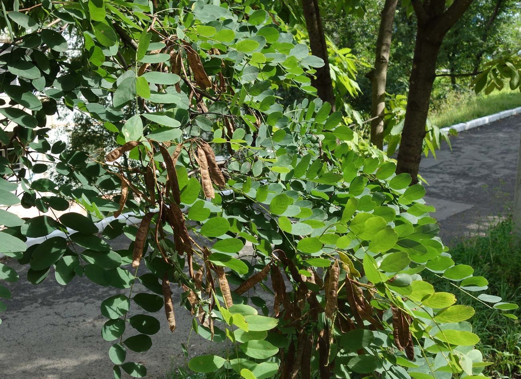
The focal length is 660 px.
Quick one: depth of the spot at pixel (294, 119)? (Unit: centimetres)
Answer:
108.9 centimetres
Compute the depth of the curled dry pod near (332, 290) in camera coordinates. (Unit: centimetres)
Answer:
75.8 centimetres
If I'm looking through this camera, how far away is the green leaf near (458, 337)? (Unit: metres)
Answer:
0.771 metres
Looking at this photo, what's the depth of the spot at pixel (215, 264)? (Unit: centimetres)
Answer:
77.7 centimetres
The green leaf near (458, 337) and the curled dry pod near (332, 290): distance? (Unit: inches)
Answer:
6.3 inches
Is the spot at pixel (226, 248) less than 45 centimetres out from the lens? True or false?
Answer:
false
